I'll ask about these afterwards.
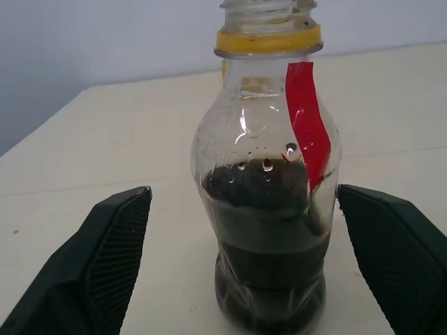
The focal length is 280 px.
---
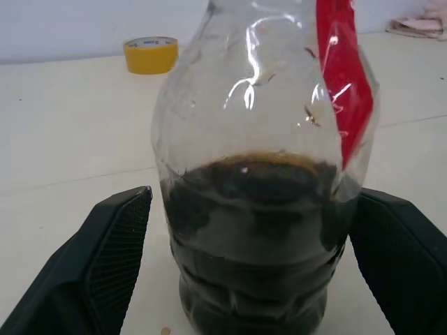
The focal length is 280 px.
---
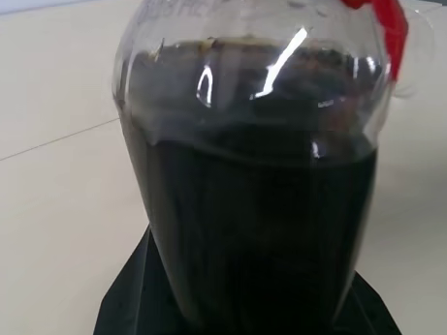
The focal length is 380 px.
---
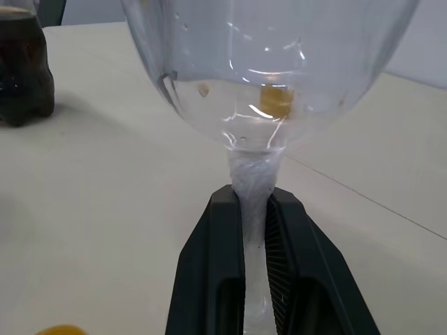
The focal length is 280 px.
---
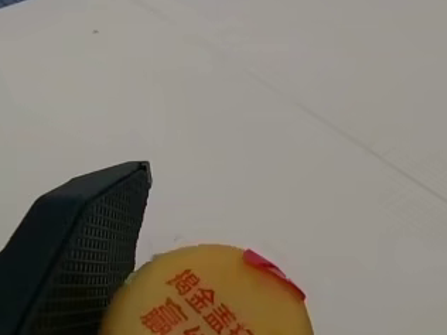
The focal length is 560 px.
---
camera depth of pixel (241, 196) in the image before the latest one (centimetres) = 8.2
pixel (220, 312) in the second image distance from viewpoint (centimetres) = 8.2
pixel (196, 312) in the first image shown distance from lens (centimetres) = 15.9
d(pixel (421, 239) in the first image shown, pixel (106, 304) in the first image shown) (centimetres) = 7.4
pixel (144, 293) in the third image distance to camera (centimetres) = 6.2
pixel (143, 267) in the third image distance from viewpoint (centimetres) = 6.7
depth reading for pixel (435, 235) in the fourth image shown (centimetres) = 18.1
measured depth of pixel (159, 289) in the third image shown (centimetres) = 6.3
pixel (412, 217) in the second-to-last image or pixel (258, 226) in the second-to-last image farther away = pixel (412, 217) in the second-to-last image
